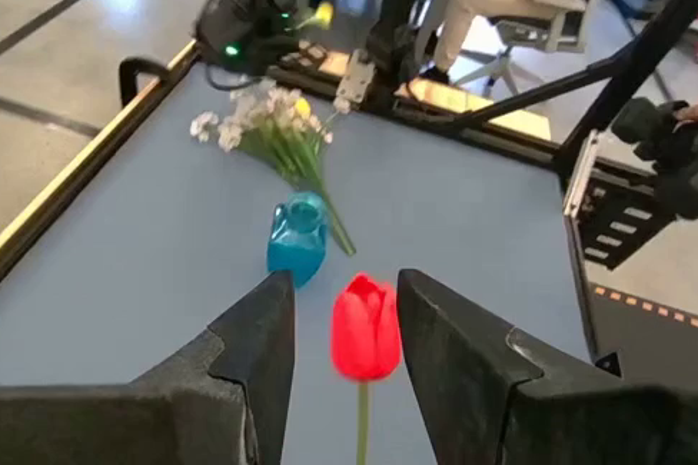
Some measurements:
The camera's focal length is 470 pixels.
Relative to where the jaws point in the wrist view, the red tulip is 6.1 cm down.
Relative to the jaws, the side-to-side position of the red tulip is 1.6 cm to the right.
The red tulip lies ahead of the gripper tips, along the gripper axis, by 7.6 cm.
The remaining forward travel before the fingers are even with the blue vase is 39.3 cm.
